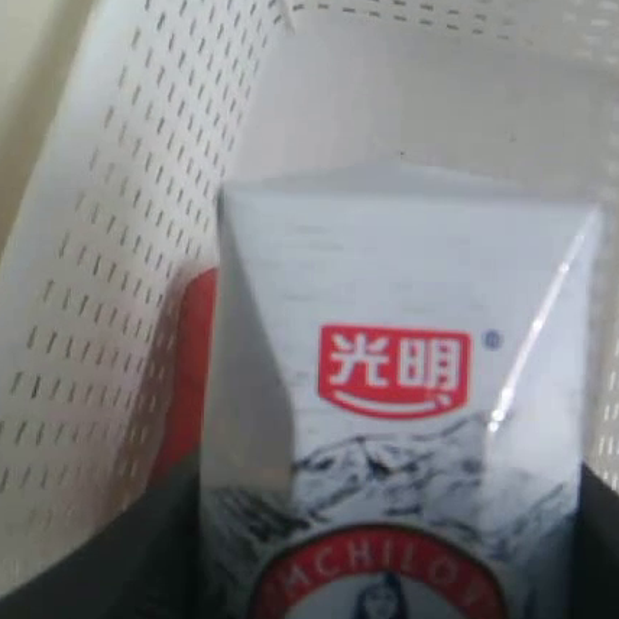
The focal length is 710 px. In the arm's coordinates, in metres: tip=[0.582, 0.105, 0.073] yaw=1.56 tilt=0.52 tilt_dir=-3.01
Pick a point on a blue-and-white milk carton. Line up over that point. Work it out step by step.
Blue-and-white milk carton: pixel (407, 415)
Going straight down, the gripper lands at: (384, 501)
Error right in the image ≈ 0.004 m
Error up in the image ≈ 0.014 m
Image right, in the arm's axes = (cos(yaw), sin(yaw)) = (cos(1.56), sin(1.56)) = (0.011, 1.000)
Image up, in the arm's axes = (-sin(yaw), cos(yaw)) = (-1.000, 0.011)
Move = error right * image right + error up * image up = 0.004 * (0.011, 1.000) + 0.014 * (-1.000, 0.011) = (-0.014, 0.004) m
Goal = tip + move = (0.582, 0.105) + (-0.014, 0.004) = (0.568, 0.109) m
Distance to move = sqrt((-0.014)^2 + 0.004^2) = 0.015 m
Already lined up (within 0.02 m)? 0.015 < 0.02, so yes
